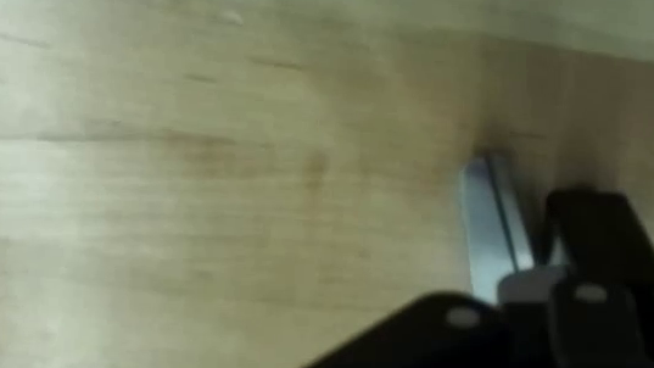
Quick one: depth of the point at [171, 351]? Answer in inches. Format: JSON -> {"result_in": 7.3}
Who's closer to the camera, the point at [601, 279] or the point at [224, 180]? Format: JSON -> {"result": "point at [601, 279]"}
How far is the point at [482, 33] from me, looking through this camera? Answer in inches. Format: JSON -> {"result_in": 6.3}
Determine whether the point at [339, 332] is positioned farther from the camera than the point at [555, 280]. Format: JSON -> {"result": true}
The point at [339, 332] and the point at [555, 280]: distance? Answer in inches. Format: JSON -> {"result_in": 2.2}
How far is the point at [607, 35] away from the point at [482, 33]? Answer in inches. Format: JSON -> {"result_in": 0.9}
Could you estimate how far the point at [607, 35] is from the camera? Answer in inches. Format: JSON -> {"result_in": 6.2}
